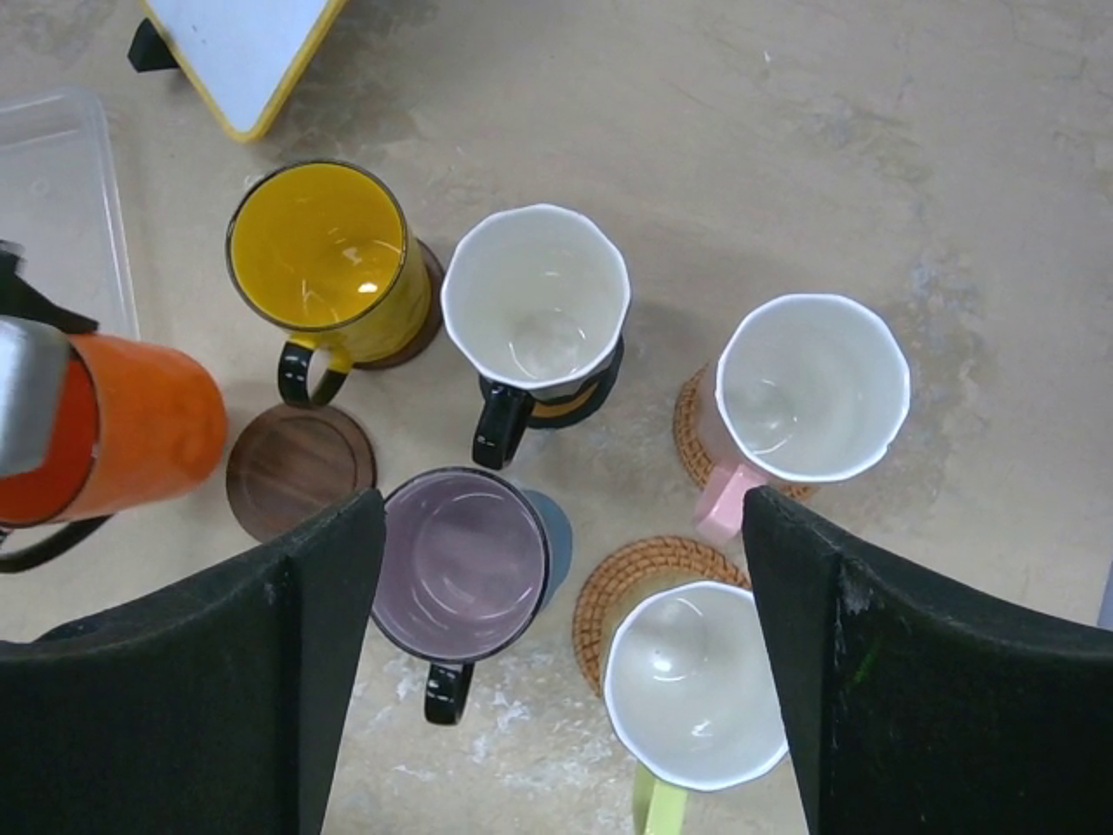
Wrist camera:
(1) If this photo were flipped upside down, would the yellow cup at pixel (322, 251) appear above the white-pink mug?
A) yes
B) no
Solution: B) no
(2) With x counting up from the image's left edge, would assigning the yellow cup's x to the white-pink mug by mistake give an x that is too large or too small?
A) too large
B) too small
Solution: B) too small
(3) Is this statement true or false: the yellow cup is not to the left of the white-pink mug?
A) false
B) true
Solution: A) false
